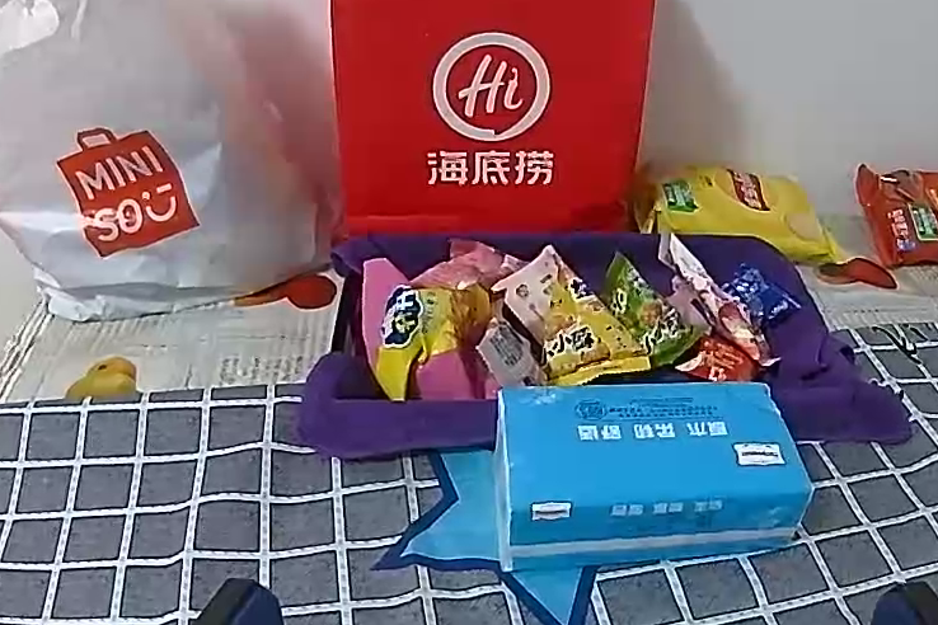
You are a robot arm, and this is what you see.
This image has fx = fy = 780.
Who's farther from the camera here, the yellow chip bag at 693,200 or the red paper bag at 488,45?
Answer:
The yellow chip bag
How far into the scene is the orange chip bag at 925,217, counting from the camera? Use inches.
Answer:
27.4 in
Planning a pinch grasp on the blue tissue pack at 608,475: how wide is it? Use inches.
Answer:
3.6 in
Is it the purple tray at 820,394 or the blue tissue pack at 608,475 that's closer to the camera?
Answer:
The blue tissue pack
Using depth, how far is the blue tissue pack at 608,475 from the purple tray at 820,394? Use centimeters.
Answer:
16.8 cm
